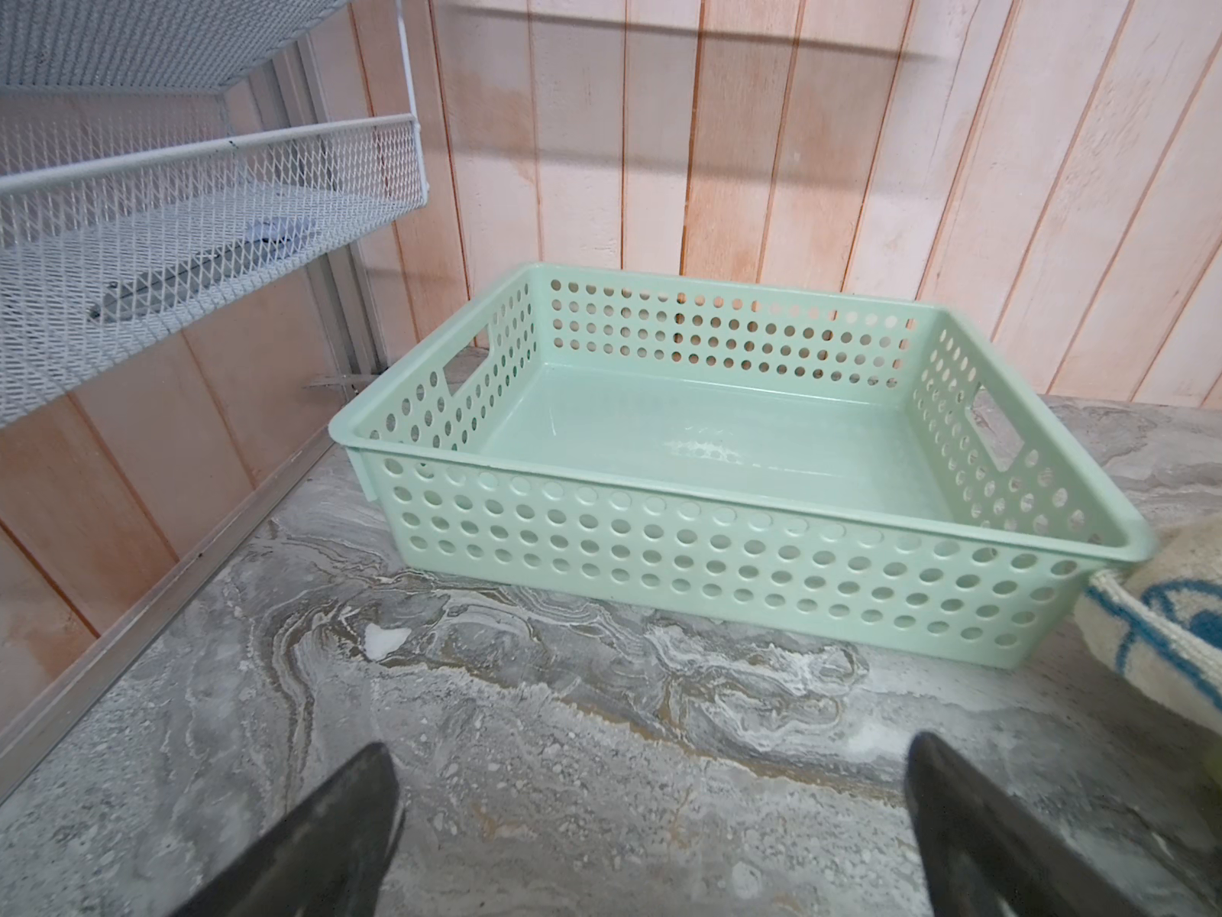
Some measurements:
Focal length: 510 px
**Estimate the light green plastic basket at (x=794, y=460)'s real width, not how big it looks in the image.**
0.340 m

